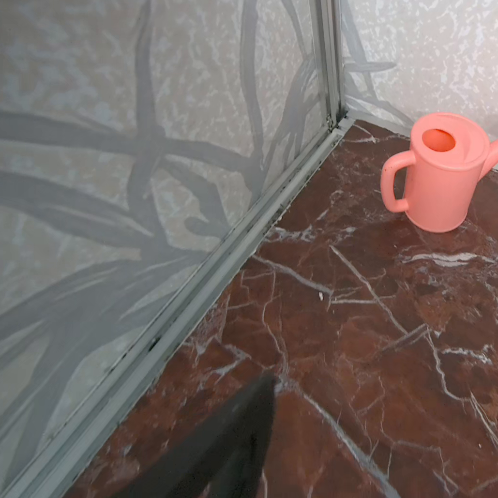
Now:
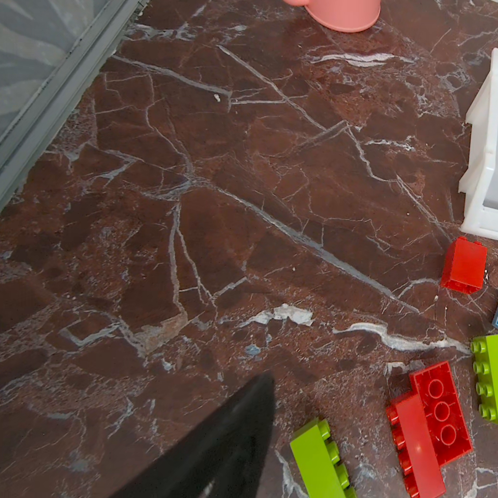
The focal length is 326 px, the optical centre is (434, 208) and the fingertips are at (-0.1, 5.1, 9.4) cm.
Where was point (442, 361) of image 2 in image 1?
out of view
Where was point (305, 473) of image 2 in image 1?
out of view
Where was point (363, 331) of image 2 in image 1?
out of view
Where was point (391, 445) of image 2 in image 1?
out of view
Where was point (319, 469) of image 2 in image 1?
out of view
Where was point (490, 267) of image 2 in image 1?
out of view
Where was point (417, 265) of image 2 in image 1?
out of view
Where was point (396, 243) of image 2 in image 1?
[464, 485]
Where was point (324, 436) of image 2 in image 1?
out of view
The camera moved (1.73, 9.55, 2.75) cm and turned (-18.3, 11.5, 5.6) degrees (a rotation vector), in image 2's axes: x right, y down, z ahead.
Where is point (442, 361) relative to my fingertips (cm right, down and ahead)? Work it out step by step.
Same point in image 1: out of view, so can't triangulate
Depth by eye ≈ 27.6 cm
Right of the camera ≈ 0.6 cm
Down from the camera ≈ 12.2 cm
From the fingertips = (right, down, depth) − fingertips = (0.6, 12.2, 27.6) − (-0.1, 5.1, 9.4) = (0.7, 7.1, 18.2) cm
Between the fingers? no
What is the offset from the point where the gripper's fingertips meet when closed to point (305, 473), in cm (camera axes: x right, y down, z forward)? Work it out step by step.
Same point in image 1: out of view, so can't triangulate
Depth by eye ≈ 21.7 cm
Right of the camera ≈ -8.6 cm
Down from the camera ≈ 16.5 cm
From the fingertips = (right, down, depth) − fingertips = (-8.6, 16.5, 21.7) − (-0.1, 5.1, 9.4) = (-8.5, 11.4, 12.3) cm
Between the fingers? no
